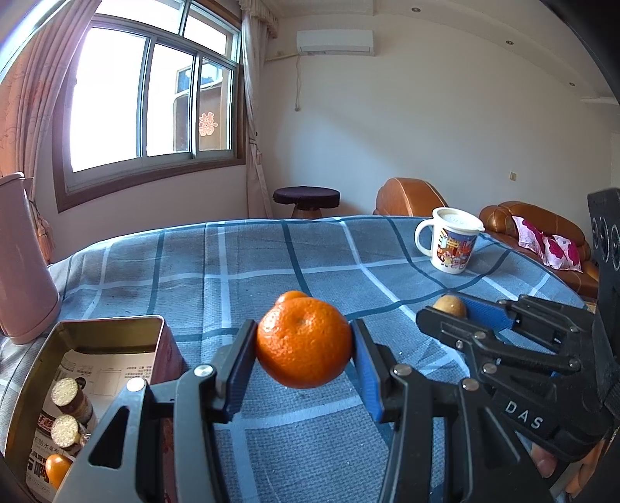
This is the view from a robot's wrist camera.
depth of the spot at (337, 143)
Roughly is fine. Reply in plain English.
2.2 metres.
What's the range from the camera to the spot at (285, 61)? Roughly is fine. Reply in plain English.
Somewhere near 1.8 metres.
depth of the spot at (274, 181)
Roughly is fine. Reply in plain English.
The camera is 2.5 metres from the spot at (274, 181).
